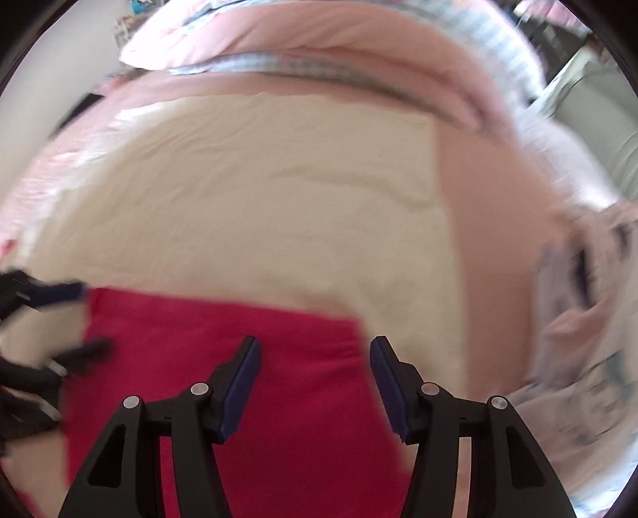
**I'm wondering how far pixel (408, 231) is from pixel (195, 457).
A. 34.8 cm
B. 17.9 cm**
B.

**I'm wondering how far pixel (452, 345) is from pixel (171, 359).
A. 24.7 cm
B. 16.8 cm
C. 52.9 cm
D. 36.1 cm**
B.

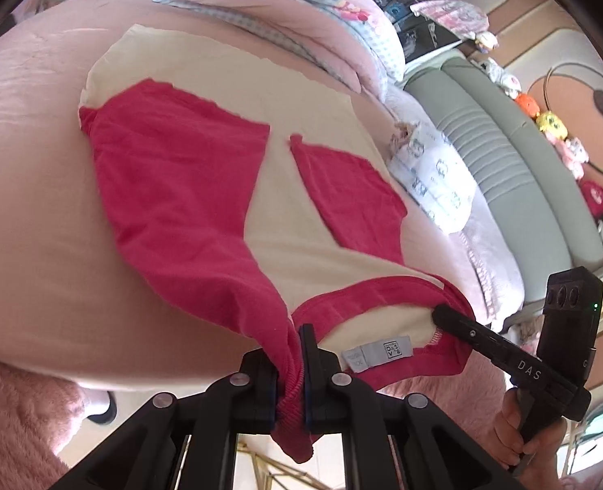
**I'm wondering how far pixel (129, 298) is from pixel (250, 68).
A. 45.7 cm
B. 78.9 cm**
A.

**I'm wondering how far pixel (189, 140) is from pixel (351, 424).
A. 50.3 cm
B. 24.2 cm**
B.

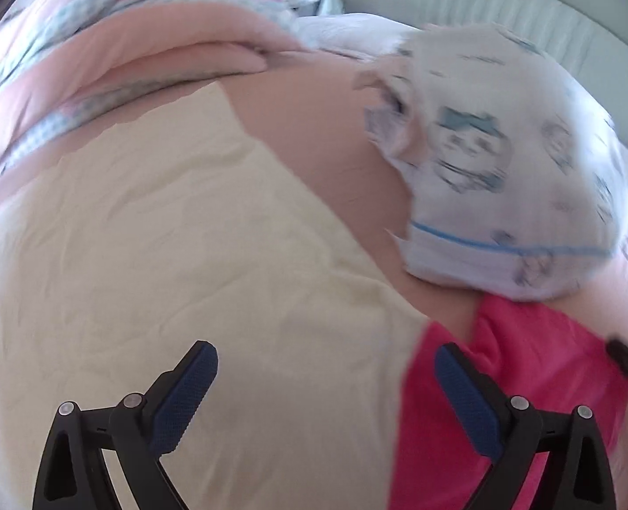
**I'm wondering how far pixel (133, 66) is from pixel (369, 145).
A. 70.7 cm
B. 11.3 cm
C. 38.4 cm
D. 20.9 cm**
C.

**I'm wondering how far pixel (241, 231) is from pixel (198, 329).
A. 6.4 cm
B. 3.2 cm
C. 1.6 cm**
A.

